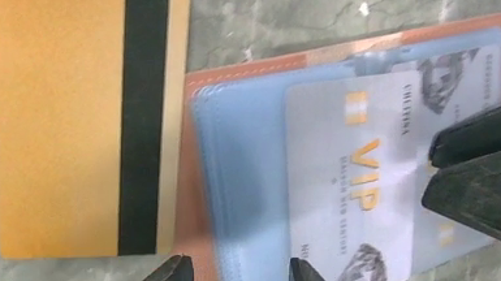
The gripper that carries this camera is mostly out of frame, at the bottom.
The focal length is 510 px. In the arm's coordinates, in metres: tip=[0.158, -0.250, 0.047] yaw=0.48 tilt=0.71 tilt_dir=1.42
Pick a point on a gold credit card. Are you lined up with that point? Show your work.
Gold credit card: at (86, 42)
Going straight down, the gripper lands at: (227, 241)
Offset right in the picture ≈ -0.038 m
Offset up in the picture ≈ 0.065 m
Picture right, in the arm's axes = (cos(yaw), sin(yaw)) = (cos(0.48), sin(0.48)) = (0.887, 0.462)
Picture up, in the arm's axes = (-sin(yaw), cos(yaw)) = (-0.462, 0.887)
Move = offset right × picture right + offset up × picture up = -0.038 × (0.887, 0.462) + 0.065 × (-0.462, 0.887) = (-0.064, 0.040) m
New position = tip + move = (0.158, -0.250) + (-0.064, 0.040) = (0.094, -0.210) m
Distance to move = √((-0.064)² + 0.040²) = 0.075 m
Lined up (within 0.02 m)? 0.075 ≥ 0.02, so no
